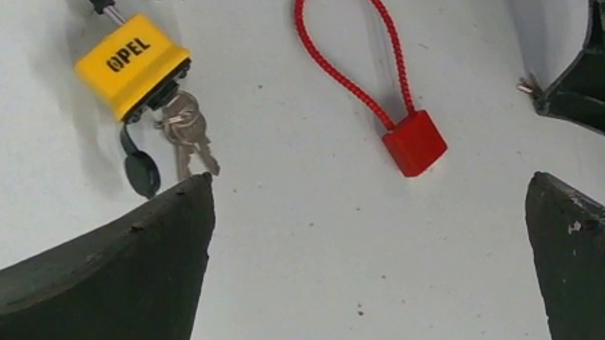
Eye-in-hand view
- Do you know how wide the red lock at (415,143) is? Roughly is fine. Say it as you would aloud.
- three centimetres
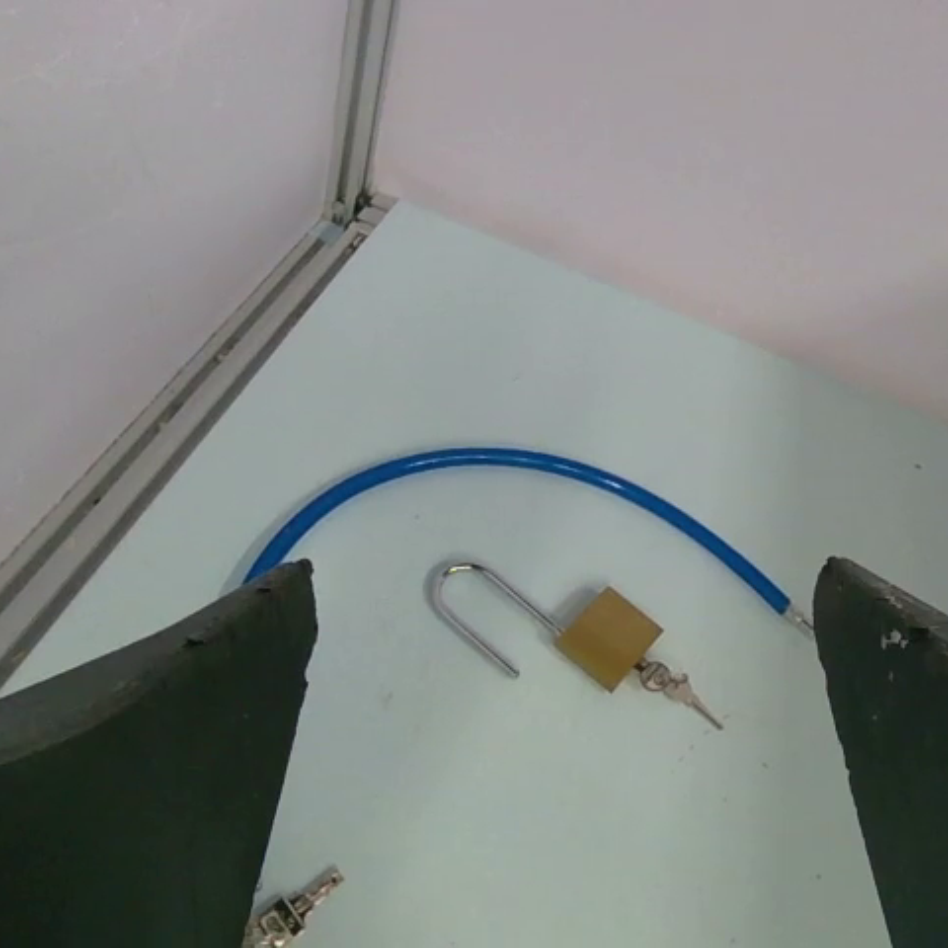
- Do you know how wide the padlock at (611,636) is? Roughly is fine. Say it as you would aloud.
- four centimetres
